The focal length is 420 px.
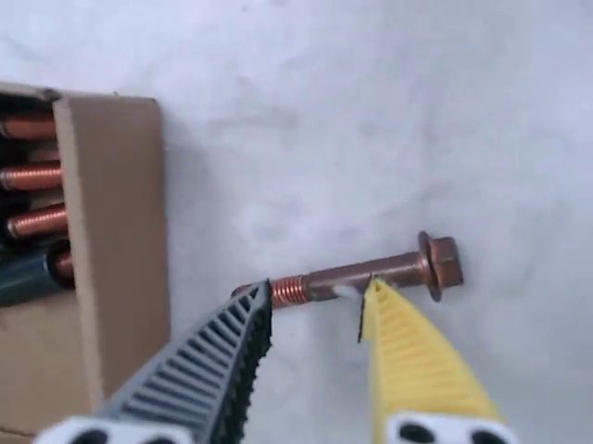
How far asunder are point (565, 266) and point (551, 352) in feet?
0.098

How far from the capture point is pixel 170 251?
0.496 feet

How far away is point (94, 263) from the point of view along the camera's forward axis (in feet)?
0.395

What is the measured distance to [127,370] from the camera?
139mm

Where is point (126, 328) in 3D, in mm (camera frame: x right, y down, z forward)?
(-56, 35, 136)

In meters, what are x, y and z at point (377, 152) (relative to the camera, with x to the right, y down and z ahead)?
(0.025, -0.022, 0.129)

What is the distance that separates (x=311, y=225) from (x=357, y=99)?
0.139ft

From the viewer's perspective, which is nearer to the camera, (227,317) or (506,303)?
(227,317)

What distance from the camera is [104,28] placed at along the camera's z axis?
134mm

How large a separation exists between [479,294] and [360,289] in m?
0.038

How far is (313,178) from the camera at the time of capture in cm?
13.5

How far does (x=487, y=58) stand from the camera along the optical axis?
11.7 cm

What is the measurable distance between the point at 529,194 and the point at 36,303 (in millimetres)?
181

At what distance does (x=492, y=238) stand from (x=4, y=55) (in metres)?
0.171

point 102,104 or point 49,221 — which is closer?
point 102,104

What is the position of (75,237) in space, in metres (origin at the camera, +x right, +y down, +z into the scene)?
(-0.061, 0.004, 0.116)

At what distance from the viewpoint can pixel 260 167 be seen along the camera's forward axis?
0.452ft

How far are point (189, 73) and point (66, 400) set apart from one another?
0.472 feet

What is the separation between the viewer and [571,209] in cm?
12.3

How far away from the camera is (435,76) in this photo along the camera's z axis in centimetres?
12.0
